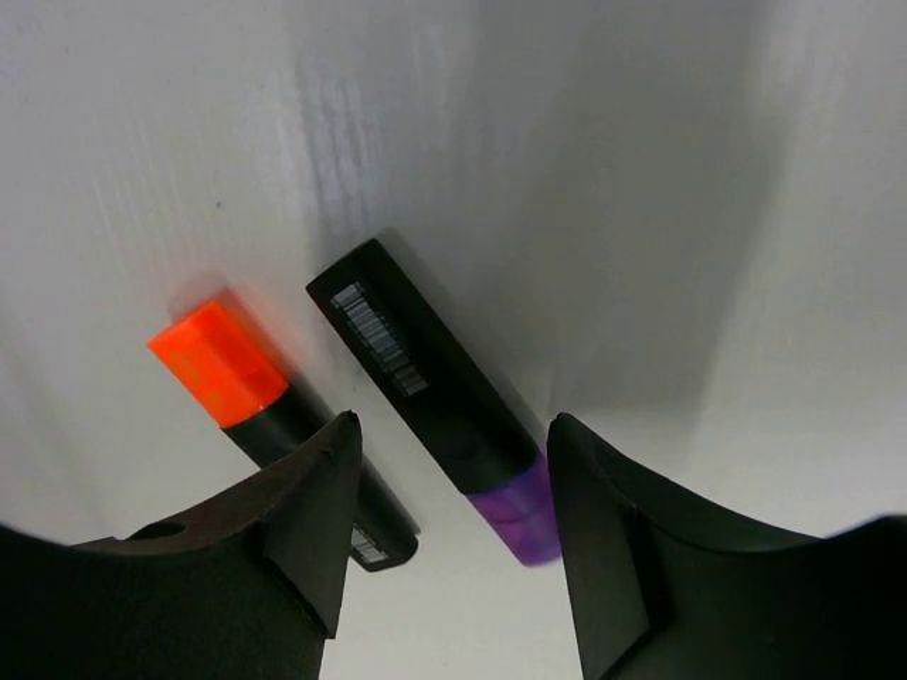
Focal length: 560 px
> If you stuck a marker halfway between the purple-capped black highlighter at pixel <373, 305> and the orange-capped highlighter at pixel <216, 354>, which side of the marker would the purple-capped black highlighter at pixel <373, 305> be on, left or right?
right
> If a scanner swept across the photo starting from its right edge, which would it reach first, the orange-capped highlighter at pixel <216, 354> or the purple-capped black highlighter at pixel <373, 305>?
the purple-capped black highlighter
